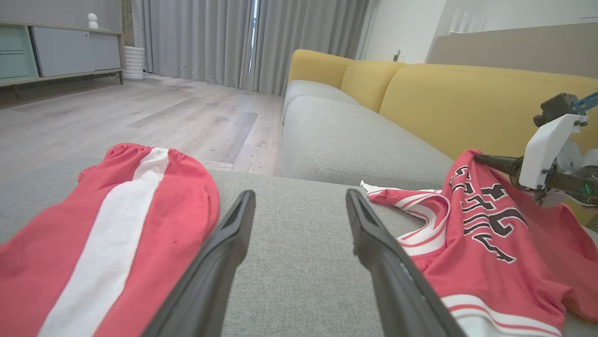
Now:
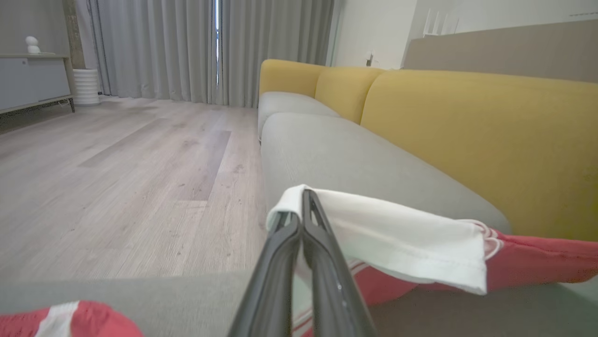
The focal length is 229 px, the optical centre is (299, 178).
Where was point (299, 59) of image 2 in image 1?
[329, 52]
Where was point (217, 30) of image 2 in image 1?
[254, 19]
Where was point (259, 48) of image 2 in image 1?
[292, 40]
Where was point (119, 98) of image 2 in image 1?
[160, 76]
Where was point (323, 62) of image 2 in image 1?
[353, 56]
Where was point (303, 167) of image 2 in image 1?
[316, 131]
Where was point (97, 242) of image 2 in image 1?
hidden
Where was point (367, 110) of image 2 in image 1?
[386, 100]
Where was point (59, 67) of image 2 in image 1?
[113, 42]
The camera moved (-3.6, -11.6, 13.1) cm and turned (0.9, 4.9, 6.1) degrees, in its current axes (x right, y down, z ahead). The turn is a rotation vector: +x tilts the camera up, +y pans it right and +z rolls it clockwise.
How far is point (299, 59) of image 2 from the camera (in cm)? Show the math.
In image 1: (329, 52)
Lens distortion: small
Without the rotation = (329, 52) rotated by (-0.9, -4.9, -6.1) degrees = (296, 56)
Parallax in x = 296 - 299 = -3 px, too small to triangulate
Depth ≈ 313.5 cm
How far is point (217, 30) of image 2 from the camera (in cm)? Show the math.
In image 1: (254, 19)
Lens distortion: small
Without the rotation = (254, 19) rotated by (-0.9, -4.9, -6.1) degrees = (217, 27)
Parallax in y = 27 - 30 = -3 px, too small to triangulate
Depth ≈ 283.5 cm
